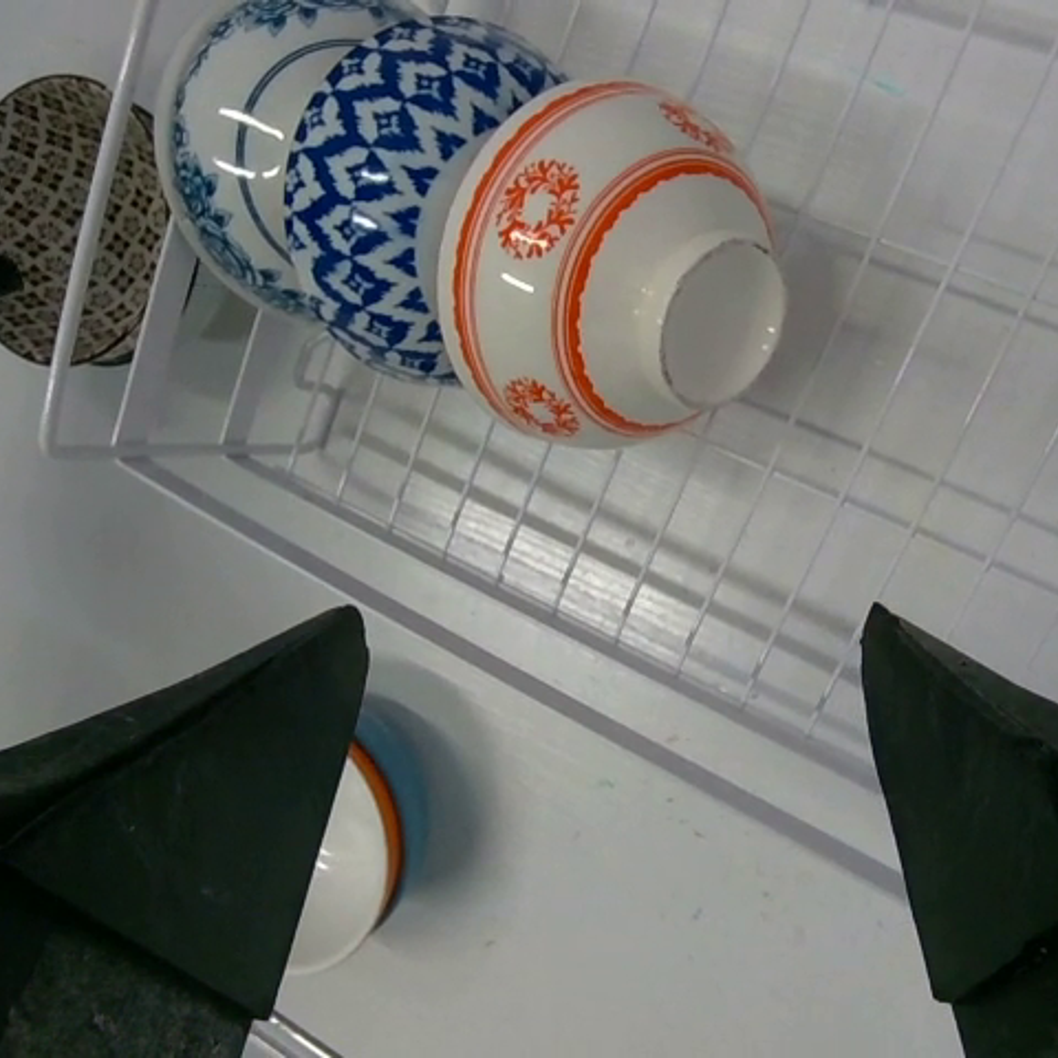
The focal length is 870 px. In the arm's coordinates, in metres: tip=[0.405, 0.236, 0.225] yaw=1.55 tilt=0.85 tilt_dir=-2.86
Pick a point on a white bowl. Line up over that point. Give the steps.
White bowl: at (241, 76)
Spot straight below the gripper: (803, 529)
Gap right in the picture: about -0.145 m
Gap up in the picture: about 0.143 m
Picture right, in the arm's axes = (cos(yaw), sin(yaw)) = (cos(1.55), sin(1.55)) = (0.021, 1.000)
Picture up, in the arm's axes = (-sin(yaw), cos(yaw)) = (-1.000, 0.021)
Move = gap right * picture right + gap up * picture up = -0.145 * (0.021, 1.000) + 0.143 * (-1.000, 0.021) = (-0.146, -0.142) m
New position = tip + move = (0.405, 0.236) + (-0.146, -0.142) = (0.259, 0.094) m
Length of the move = sqrt((-0.146)^2 + (-0.142)^2) = 0.204 m
Lined up before the move (within 0.02 m)? 0.204 >= 0.02, so no
